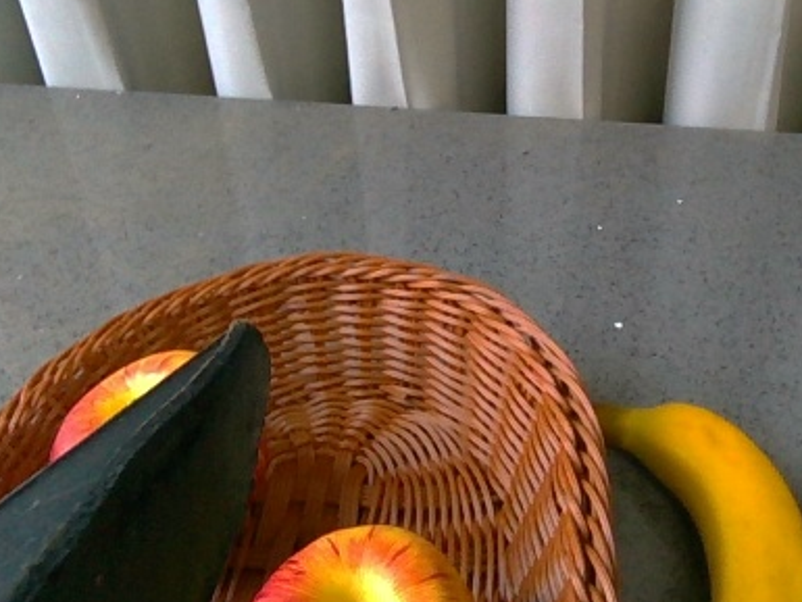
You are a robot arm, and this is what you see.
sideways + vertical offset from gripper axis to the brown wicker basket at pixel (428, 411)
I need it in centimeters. left 5.3 centimeters, down 22.1 centimeters
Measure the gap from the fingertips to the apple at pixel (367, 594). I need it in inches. approx. 7.4 inches
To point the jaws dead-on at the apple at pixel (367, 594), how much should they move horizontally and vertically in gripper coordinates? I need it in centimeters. left 5.5 centimeters, down 16.3 centimeters
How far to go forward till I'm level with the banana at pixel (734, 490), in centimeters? approx. 14.8 centimeters
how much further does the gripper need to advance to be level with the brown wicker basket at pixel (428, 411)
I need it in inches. approx. 8.2 inches
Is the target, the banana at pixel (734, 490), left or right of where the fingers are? right
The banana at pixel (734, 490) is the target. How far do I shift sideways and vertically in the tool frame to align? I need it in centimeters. right 7.7 centimeters, down 20.6 centimeters
